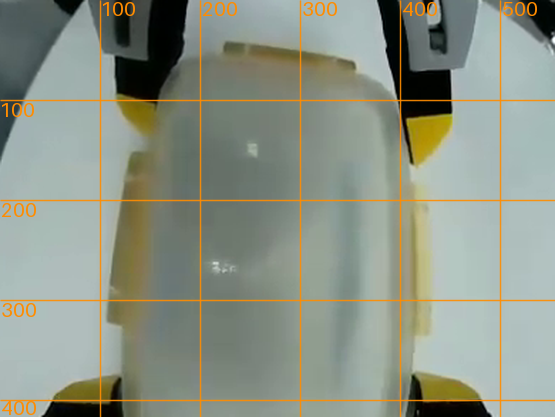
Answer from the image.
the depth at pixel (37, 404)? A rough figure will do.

116 mm.

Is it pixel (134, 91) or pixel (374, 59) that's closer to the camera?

Pixel (134, 91).

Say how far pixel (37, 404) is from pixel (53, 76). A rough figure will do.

253 mm.

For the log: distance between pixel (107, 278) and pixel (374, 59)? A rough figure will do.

267 mm.

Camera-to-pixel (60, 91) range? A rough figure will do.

181 mm.

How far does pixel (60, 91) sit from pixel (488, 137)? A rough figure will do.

383 mm.

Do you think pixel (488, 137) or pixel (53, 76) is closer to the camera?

Pixel (53, 76).

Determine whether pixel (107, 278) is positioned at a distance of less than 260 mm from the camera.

Yes.

